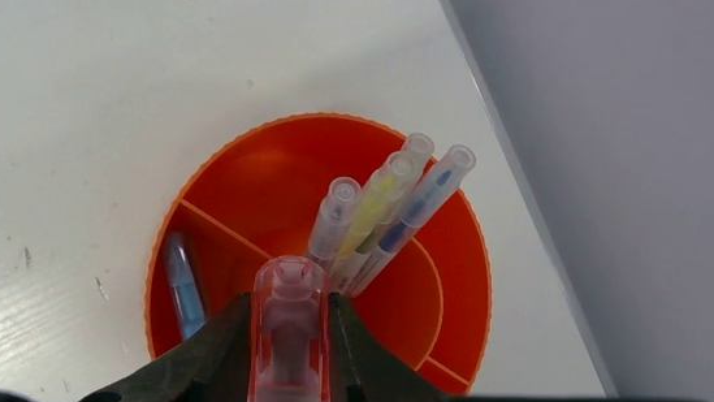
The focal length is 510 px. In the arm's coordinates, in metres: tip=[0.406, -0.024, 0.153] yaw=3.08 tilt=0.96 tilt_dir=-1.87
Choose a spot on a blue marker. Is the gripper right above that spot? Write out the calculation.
Blue marker: pixel (177, 264)
Going straight down, the gripper lands at: (289, 307)
Offset right in the image ≈ -0.029 m
Offset up in the image ≈ 0.013 m
Image right, in the arm's axes = (cos(yaw), sin(yaw)) = (cos(3.08), sin(3.08)) = (-0.998, 0.062)
Image up, in the arm's axes = (-sin(yaw), cos(yaw)) = (-0.062, -0.998)
Move = offset right × image right + offset up × image up = -0.029 × (-0.998, 0.062) + 0.013 × (-0.062, -0.998) = (0.028, -0.015) m
Target = tip + move = (0.406, -0.024) + (0.028, -0.015) = (0.434, -0.039) m
Distance to move = √(0.028² + (-0.015)²) = 0.032 m
Lined up (within 0.02 m)? 0.032 ≥ 0.02, so no
